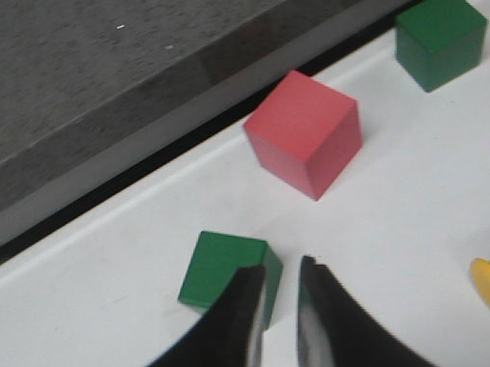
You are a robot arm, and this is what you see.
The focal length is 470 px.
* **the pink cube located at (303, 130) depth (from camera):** 33 cm
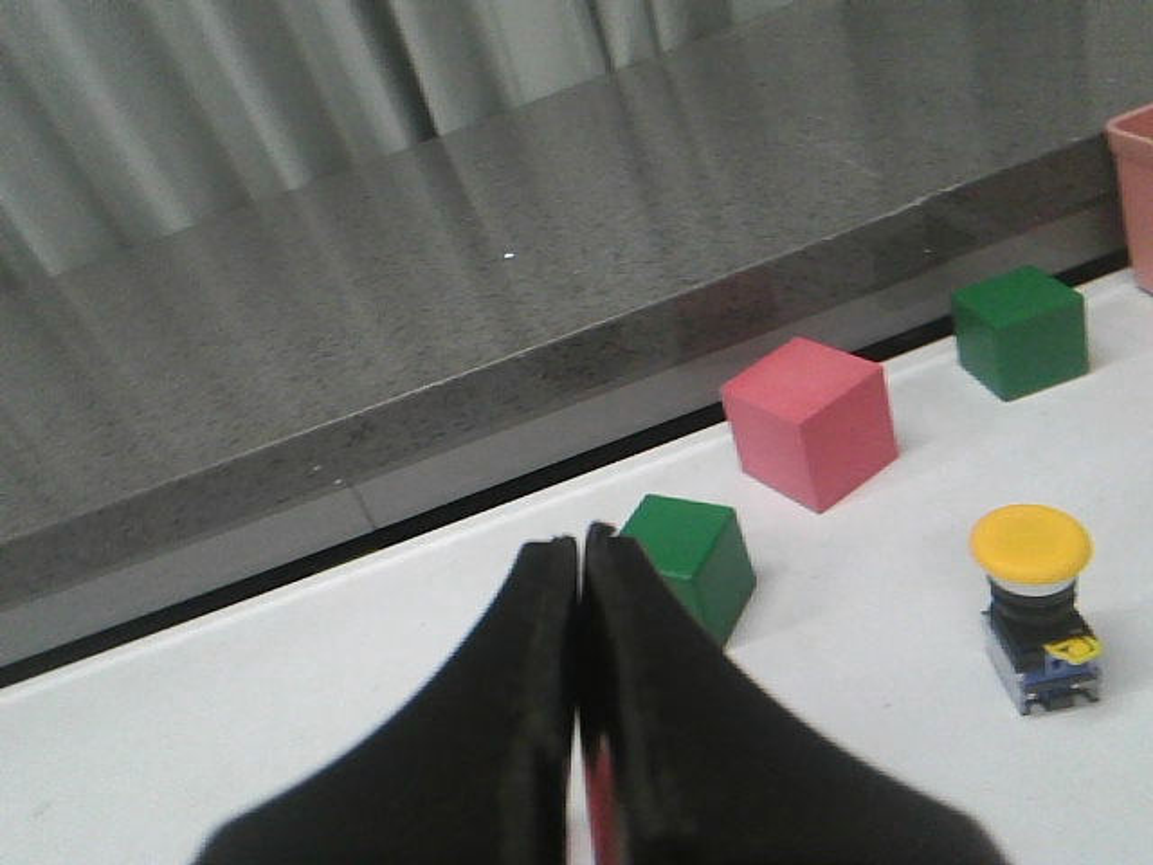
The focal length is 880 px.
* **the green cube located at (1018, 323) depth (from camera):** 47 cm
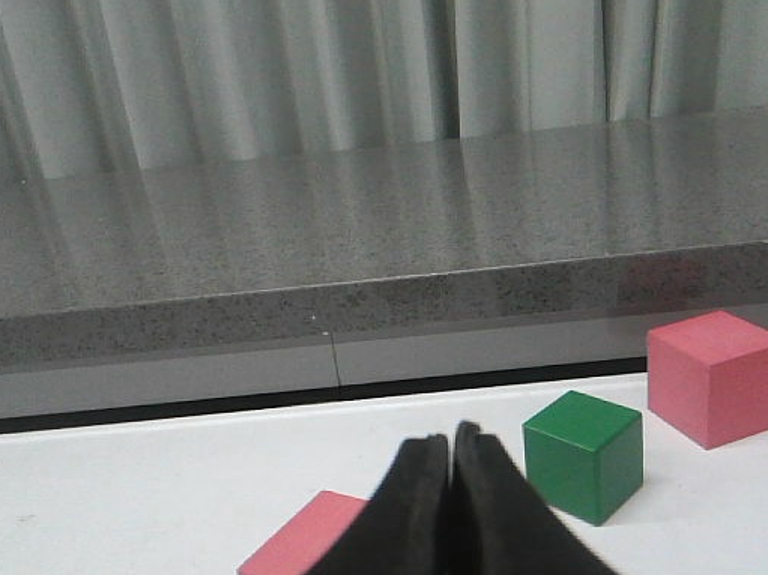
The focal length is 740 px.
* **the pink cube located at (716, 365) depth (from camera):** 44 cm
